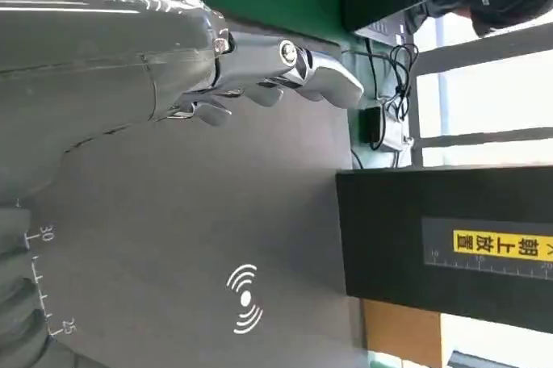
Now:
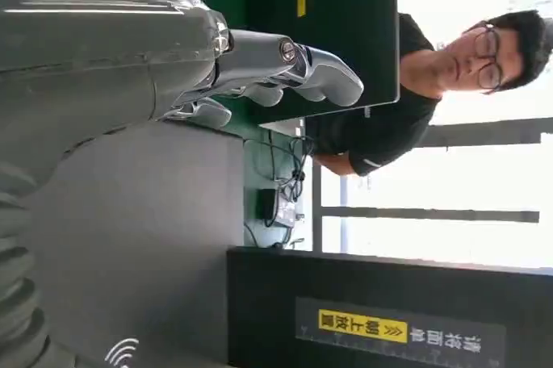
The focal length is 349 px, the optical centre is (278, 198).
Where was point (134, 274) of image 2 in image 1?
[243, 197]
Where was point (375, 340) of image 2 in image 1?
[534, 263]
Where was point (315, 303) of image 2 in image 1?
[446, 222]
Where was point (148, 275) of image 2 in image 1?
[258, 198]
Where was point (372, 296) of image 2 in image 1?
[527, 209]
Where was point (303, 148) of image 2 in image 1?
[406, 57]
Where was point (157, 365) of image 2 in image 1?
[277, 293]
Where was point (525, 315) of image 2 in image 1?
out of view
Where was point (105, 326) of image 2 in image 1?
[221, 250]
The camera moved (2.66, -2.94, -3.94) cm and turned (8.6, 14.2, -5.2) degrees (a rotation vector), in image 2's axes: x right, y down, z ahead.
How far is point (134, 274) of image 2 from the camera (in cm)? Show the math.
In image 1: (243, 197)
Lens distortion: small
Corrected for the turn = (243, 197) rotated by (-8.6, -14.2, 5.2) degrees = (148, 244)
Disparity in y = 244 - 274 = -30 px
Pixels from centre = 244 - 198 = 46 px
Depth = (focal length · move down - pixels from centre · move ahead) / disparity = (349 · (-2.94) - 46 · (-3.94)) / (-30) = (-1026.06 - (-181.24)) / (-30) = -844.82 / (-30) = 28.2 cm
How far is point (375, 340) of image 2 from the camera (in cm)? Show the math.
In image 1: (534, 263)
Lens distortion: small
Corrected for the turn = (534, 263) rotated by (-8.6, -14.2, 5.2) degrees = (419, 324)
Disparity in x = 419 - 375 = 44 px
Pixels from centre = 419 - 278 = 141 px
Depth = (focal length · move right - pixels from centre · move ahead) / disparity = (349 · 2.66 - 141 · (-3.94)) / 44 = (928.34 - (-555.54)) / 44 = 1483.88 / 44 = 33.7 cm
